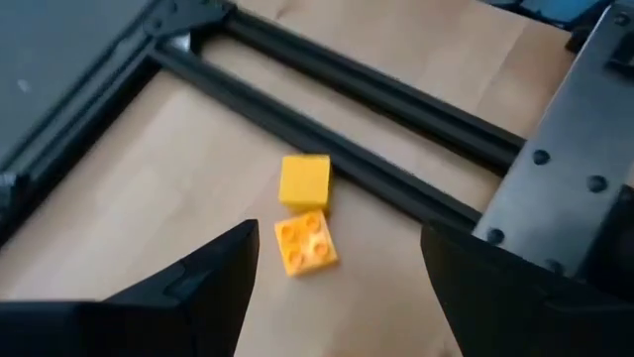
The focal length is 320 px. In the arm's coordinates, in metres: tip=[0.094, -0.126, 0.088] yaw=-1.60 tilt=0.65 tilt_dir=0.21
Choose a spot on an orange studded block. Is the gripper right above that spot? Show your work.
Orange studded block: pixel (308, 244)
Where the gripper would land: (362, 251)
Gap right in the image ≈ -0.032 m
Gap up in the image ≈ 0.003 m
Image right, in the arm's axes = (cos(yaw), sin(yaw)) = (cos(-1.60), sin(-1.60)) = (-0.029, -1.000)
Image up, in the arm's axes = (-sin(yaw), cos(yaw)) = (1.000, -0.029)
Move = gap right * image right + gap up * image up = -0.032 * (-0.029, -1.000) + 0.003 * (1.000, -0.029) = (0.004, 0.032) m
Target = tip + move = (0.094, -0.126) + (0.004, 0.032) = (0.098, -0.094) m
Distance to move = sqrt(0.004^2 + 0.032^2) = 0.032 m
Lined up (within 0.02 m)? 0.032 >= 0.02, so no
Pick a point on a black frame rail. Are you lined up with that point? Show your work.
Black frame rail: pixel (327, 73)
Where the gripper would land: (362, 251)
Gap right in the image ≈ -0.023 m
Gap up in the image ≈ 0.131 m
Image right, in the arm's axes = (cos(yaw), sin(yaw)) = (cos(-1.60), sin(-1.60)) = (-0.029, -1.000)
Image up, in the arm's axes = (-sin(yaw), cos(yaw)) = (1.000, -0.029)
Move = gap right * image right + gap up * image up = -0.023 * (-0.029, -1.000) + 0.131 * (1.000, -0.029) = (0.132, 0.019) m
Target = tip + move = (0.094, -0.126) + (0.132, 0.019) = (0.226, -0.107) m
Distance to move = sqrt(0.132^2 + 0.019^2) = 0.133 m
Lined up (within 0.02 m)? 0.133 >= 0.02, so no
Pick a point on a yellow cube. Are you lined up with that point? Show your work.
Yellow cube: pixel (304, 182)
Where the gripper would land: (362, 251)
Gap right in the image ≈ -0.033 m
Gap up in the image ≈ 0.040 m
Image right, in the arm's axes = (cos(yaw), sin(yaw)) = (cos(-1.60), sin(-1.60)) = (-0.029, -1.000)
Image up, in the arm's axes = (-sin(yaw), cos(yaw)) = (1.000, -0.029)
Move = gap right * image right + gap up * image up = -0.033 * (-0.029, -1.000) + 0.040 * (1.000, -0.029) = (0.041, 0.032) m
Target = tip + move = (0.094, -0.126) + (0.041, 0.032) = (0.135, -0.094) m
Distance to move = sqrt(0.041^2 + 0.032^2) = 0.052 m
Lined up (within 0.02 m)? 0.052 >= 0.02, so no
